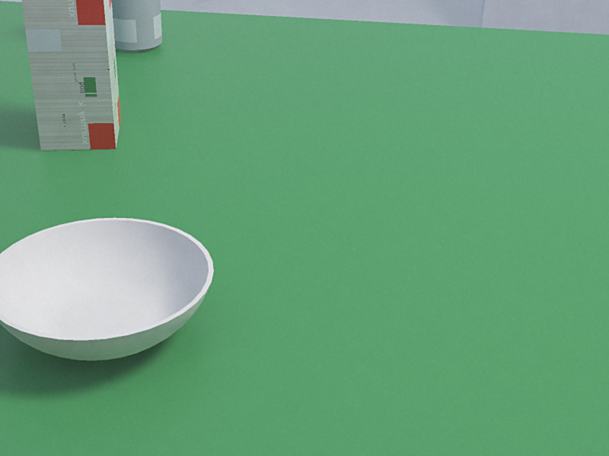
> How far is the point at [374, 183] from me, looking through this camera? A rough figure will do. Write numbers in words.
seventy-four centimetres
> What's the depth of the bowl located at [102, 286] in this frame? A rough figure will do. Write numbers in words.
fifty-eight centimetres
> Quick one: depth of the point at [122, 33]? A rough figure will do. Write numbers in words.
one hundred centimetres
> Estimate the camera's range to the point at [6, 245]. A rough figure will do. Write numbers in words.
sixty-three centimetres
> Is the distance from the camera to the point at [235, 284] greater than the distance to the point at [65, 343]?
yes
